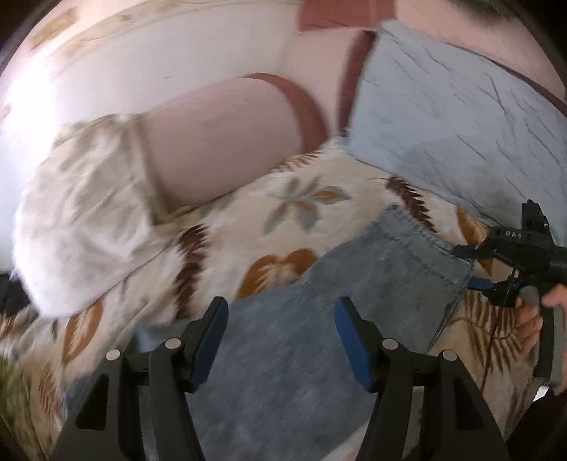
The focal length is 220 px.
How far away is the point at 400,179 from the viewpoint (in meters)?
0.399

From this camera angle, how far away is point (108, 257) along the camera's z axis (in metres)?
0.269

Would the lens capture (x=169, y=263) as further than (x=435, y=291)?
Yes

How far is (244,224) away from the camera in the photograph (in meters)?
0.366

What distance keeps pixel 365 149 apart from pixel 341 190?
0.485 ft

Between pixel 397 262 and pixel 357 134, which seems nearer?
pixel 397 262

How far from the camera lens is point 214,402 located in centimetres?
17.2

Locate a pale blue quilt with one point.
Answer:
(461, 121)

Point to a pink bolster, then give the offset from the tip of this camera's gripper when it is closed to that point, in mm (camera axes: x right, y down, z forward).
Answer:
(220, 142), offset (-118, -236, 257)

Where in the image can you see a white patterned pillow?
(82, 213)

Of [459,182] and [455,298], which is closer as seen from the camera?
[455,298]

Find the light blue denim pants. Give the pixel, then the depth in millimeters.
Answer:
[319,319], 231 millimeters

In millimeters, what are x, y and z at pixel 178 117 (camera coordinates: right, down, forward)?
(-208, -258, 356)

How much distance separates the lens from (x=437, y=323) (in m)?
0.202

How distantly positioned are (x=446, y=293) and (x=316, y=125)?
46.6 cm

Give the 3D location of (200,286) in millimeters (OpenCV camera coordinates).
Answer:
(-112, 60, 291)

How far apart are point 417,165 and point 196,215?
46.3cm

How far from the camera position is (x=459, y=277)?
8.84 inches

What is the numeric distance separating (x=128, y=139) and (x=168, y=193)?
0.463 feet

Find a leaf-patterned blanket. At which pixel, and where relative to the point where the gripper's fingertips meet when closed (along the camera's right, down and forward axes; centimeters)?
[248,227], offset (-5.2, -6.2, 23.0)

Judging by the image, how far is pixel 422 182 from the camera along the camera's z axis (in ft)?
1.215

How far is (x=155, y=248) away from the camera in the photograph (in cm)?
30.3
